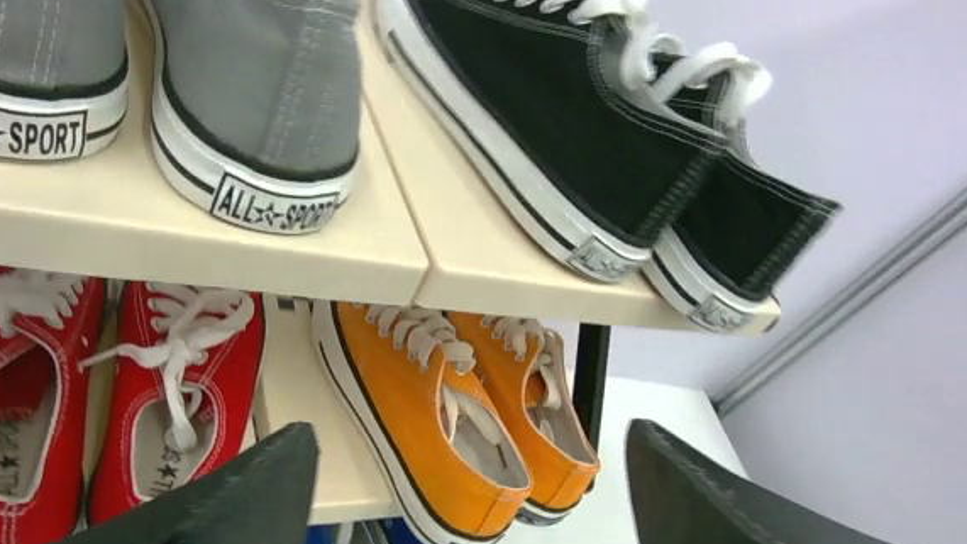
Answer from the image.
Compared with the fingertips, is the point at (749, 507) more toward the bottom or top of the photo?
Bottom
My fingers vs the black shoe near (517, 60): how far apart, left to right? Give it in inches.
0.8 in right
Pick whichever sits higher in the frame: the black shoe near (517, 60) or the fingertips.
The black shoe near (517, 60)
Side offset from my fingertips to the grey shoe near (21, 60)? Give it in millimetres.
115 mm left
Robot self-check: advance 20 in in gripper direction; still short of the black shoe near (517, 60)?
No
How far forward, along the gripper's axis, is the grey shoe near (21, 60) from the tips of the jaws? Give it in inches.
3.2 in
